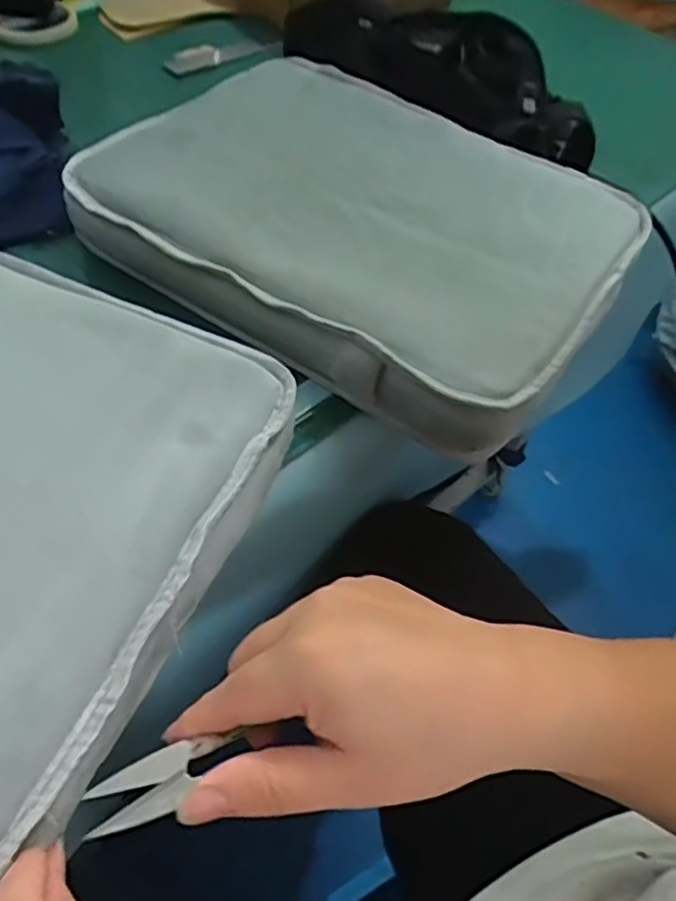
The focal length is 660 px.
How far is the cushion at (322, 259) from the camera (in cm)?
47.4
